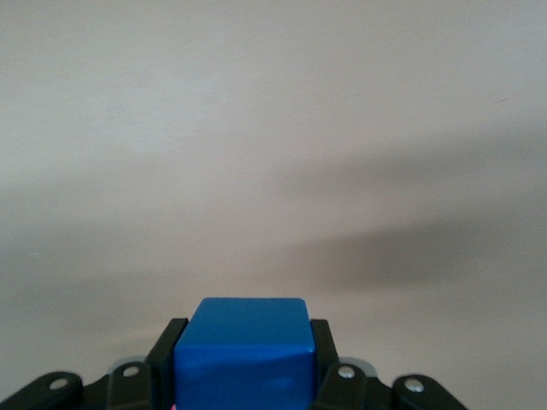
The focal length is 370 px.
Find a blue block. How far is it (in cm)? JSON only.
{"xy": [245, 349], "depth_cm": 12.6}
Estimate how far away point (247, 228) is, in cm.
35.0
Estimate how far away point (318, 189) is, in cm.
33.6
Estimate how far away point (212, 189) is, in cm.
34.5
